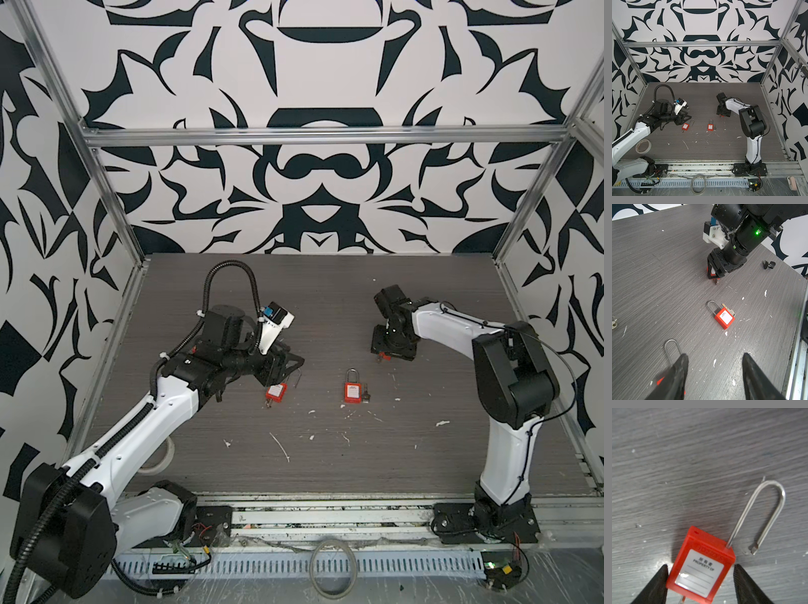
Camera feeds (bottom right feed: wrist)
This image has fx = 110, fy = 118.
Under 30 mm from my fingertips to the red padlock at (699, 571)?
Yes.
